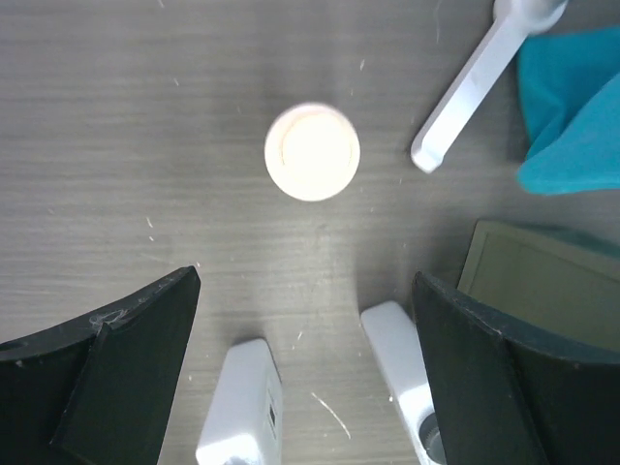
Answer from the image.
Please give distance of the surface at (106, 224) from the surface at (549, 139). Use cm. ~46.1 centimeters.
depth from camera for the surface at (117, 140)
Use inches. ~15.0 inches.
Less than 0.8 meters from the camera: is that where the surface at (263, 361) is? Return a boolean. True
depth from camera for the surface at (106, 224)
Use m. ~0.395 meters.
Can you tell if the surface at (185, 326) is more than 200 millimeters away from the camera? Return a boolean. False
